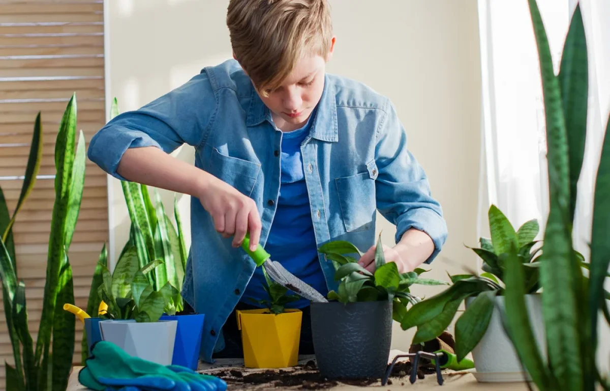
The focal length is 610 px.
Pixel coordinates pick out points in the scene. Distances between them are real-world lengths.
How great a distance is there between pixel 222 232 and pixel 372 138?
439 mm

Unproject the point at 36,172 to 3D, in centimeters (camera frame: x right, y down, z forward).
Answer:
(-97, -8, 220)

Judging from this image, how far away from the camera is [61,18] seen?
2.64 m

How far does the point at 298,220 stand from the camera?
1.28 meters

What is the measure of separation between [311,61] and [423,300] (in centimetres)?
48

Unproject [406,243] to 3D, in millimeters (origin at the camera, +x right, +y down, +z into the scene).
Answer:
(179, 83, 1063)

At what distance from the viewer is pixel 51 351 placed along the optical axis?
102 inches

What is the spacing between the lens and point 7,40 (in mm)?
2625

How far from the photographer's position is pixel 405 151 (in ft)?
4.33

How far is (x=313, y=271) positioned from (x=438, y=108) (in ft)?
4.69

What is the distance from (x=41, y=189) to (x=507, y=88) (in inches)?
75.6

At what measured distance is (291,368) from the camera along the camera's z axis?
93 centimetres

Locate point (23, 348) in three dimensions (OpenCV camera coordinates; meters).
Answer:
(-0.97, 0.53, 2.09)

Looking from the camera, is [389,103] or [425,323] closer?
[425,323]

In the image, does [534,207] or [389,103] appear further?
[534,207]

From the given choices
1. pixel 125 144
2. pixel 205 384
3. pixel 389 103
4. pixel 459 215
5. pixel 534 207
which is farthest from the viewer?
pixel 459 215

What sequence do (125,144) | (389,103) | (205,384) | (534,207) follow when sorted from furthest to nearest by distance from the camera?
(534,207) > (389,103) > (125,144) > (205,384)

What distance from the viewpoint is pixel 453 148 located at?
2.48 meters

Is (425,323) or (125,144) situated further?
(125,144)

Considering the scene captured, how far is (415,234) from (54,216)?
1404 millimetres

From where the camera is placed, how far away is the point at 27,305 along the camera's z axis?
2.57 meters

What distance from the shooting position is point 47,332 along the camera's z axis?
2047 millimetres

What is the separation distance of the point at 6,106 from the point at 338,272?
2286mm
